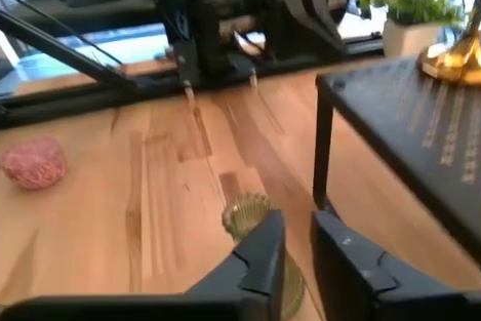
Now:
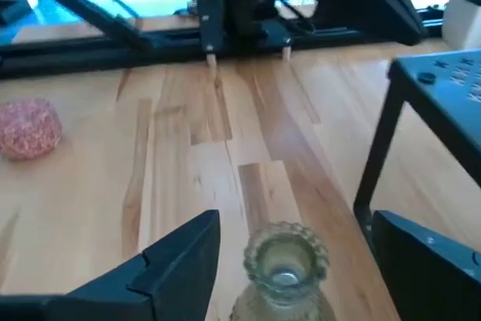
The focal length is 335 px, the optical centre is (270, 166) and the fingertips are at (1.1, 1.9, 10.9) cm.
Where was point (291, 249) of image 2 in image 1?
[254, 215]
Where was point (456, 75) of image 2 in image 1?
[362, 82]
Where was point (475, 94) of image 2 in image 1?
[374, 95]
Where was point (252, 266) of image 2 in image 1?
[232, 230]
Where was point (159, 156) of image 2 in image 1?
[152, 174]
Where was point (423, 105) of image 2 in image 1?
[340, 106]
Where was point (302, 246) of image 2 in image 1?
[263, 208]
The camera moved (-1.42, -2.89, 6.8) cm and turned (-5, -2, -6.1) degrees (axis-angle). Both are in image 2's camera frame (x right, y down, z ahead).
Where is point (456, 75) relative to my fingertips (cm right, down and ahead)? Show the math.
Match in image 1: (362, 82)
Lens distortion: small
Without the rotation = (362, 82) rotated by (5, 2, 6.1) degrees = (388, 60)
Disparity in x = 388 - 456 = -68 px
Pixels from centre = 388 - 270 = 118 px
Depth = (focal length · move right - pixels from centre · move ahead) / disparity = (335 · (-1.42) - 118 · 6.8) / (-68) = (-475.7 - 802.4) / (-68) = -1278.1 / (-68) = 18.8 cm
Right of the camera ≈ 10.6 cm
Down from the camera ≈ -5.1 cm
From the fingertips = (right, down, depth) - fingertips = (10.6, -5.1, 18.8) - (1.1, 1.9, 10.9) = (9.5, -7.0, 7.9) cm
Between the fingers? no
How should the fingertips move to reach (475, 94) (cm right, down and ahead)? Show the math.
Match in image 1: (374, 95)
Lens distortion: small
Without the rotation = (374, 95) rotated by (5, 2, 6.1) degrees = (398, 75)
Disparity in x = 398 - 475 = -77 px
Pixels from centre = 398 - 270 = 128 px
Depth = (focal length · move right - pixels from centre · move ahead) / disparity = (335 · (-1.42) - 128 · 6.8) / (-77) = (-475.7 - 870.4) / (-77) = -1346.1 / (-77) = 17.5 cm
Right of the camera = (x - centre x) · depth / focal length = (475 - 270) · 17.5 / 335 = 10.7 cm
Down from the camera = (y - centre y) · depth / focal length = (94 - 166) · 17.5 / 335 = -3.8 cm
From the fingertips = (right, down, depth) - fingertips = (10.7, -3.8, 17.5) - (1.1, 1.9, 10.9) = (9.6, -5.7, 6.6) cm
Between the fingers? no
